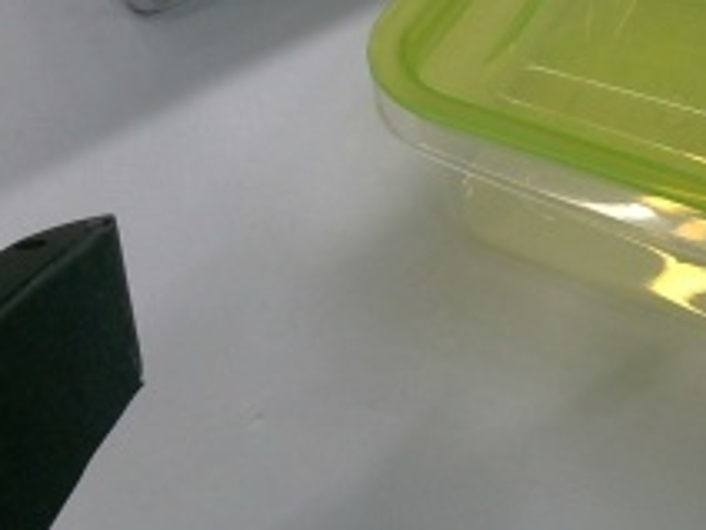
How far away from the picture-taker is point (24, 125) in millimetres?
214

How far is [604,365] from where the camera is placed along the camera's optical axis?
0.150 metres

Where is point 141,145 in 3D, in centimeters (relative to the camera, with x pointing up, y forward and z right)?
(3.3, 20.4, -5.8)

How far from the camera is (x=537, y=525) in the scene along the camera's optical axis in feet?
0.437

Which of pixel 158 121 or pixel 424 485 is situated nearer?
pixel 424 485

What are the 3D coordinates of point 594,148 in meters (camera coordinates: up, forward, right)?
(0.020, 0.124, 0.043)

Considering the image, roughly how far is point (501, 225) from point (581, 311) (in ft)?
0.098

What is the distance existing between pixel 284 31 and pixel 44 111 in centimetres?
7.4

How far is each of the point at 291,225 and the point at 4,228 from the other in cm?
7.4

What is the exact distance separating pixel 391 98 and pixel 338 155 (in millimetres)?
61

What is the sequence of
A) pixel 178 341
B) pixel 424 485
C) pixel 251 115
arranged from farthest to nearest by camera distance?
pixel 251 115
pixel 178 341
pixel 424 485

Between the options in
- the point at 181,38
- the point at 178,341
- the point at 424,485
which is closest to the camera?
the point at 424,485

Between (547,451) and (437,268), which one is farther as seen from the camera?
(437,268)

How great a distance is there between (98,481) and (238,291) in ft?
0.164

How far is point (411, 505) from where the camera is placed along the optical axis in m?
0.138

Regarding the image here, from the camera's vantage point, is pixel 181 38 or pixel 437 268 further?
pixel 181 38

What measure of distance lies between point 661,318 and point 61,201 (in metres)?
0.152

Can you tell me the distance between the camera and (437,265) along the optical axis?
0.170 m

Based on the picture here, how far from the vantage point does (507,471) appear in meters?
0.140

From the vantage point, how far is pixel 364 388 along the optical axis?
154mm

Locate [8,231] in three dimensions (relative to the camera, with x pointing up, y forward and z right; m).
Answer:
(0.008, 0.191, -0.087)

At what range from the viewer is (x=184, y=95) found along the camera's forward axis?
214 mm

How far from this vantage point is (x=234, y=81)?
0.704 ft
